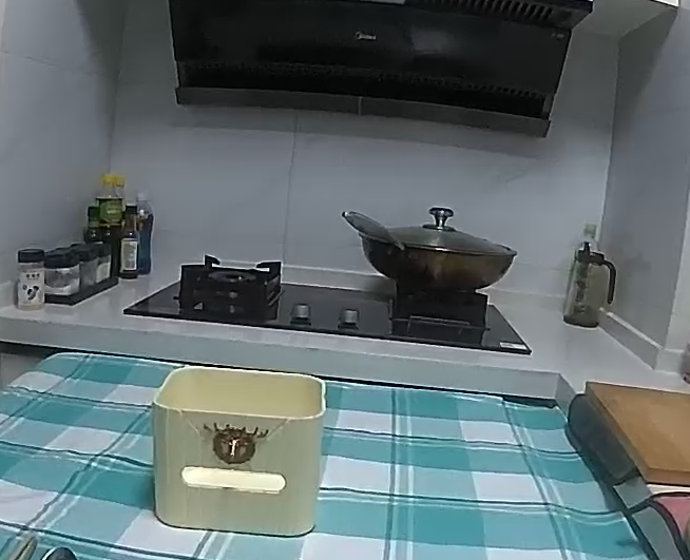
Say whether the spot at (156, 212) is located less than 2.4 m from the camera that shot this.
(A) No
(B) Yes
B
The spot at (635, 346) — depth?
(A) 1.21 m
(B) 1.75 m
A
Estimate the camera's range to the spot at (318, 68).
(A) 4.75 m
(B) 1.41 m
(C) 8.74 m
(D) 2.59 m
B
What distance is the spot at (255, 6) from the camera at?
(A) 0.45 m
(B) 1.32 m
(C) 0.77 m
B
Figure out the depth difference between the spot at (130, 426) and the closer spot at (656, 505)
(A) 0.46 m
(B) 0.24 m
(C) 0.13 m
B
Give the depth of the spot at (95, 558) relative to the camera.
(A) 0.51 m
(B) 0.89 m
A
What's the as-the-crow-flies distance from the spot at (635, 346) to the spot at (255, 6)?
(A) 0.67 m
(B) 1.07 m
B
